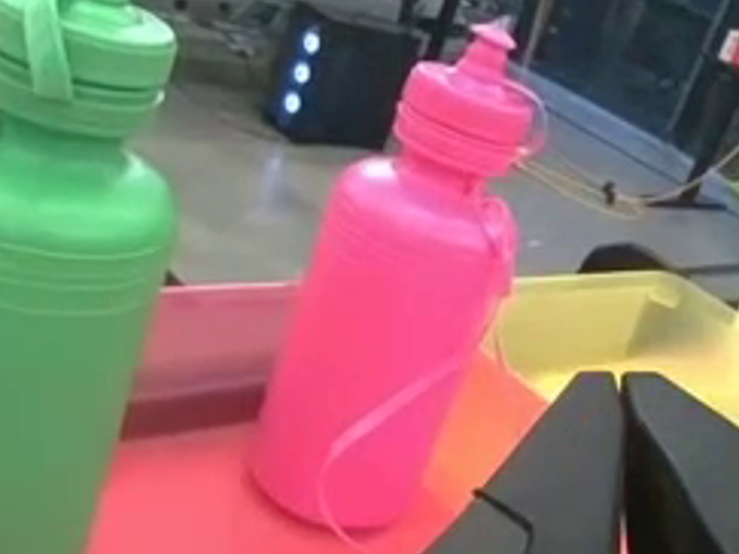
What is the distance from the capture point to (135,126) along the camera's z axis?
27.1 cm

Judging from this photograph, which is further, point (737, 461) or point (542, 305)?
point (542, 305)

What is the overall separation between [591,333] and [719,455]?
0.541m

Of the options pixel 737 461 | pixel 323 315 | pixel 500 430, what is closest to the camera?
pixel 737 461

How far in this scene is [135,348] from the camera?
0.300 meters

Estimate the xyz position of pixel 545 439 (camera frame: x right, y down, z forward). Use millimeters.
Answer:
(15, 14, 85)

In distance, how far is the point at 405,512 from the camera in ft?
1.353

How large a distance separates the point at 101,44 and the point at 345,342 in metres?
0.155

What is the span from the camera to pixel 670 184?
4.847 meters

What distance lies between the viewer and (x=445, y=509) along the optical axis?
1.417 ft

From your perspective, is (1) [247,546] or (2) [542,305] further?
(2) [542,305]

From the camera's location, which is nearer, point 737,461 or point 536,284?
point 737,461

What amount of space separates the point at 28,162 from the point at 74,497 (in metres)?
0.105

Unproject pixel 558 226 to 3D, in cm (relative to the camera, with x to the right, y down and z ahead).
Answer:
(73.3, -19.4, 374.4)

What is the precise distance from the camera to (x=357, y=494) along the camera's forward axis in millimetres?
390

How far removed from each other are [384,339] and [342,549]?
0.088m

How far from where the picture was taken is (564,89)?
5.408m

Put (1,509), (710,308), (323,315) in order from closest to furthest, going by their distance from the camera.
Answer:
(1,509), (323,315), (710,308)

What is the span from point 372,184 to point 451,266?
0.044 m

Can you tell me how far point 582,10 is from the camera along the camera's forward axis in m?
5.326

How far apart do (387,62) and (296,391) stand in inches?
139.68

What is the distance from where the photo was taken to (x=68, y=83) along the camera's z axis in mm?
249

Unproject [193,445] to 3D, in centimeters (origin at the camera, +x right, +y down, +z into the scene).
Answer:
(-7.0, 6.9, 42.6)
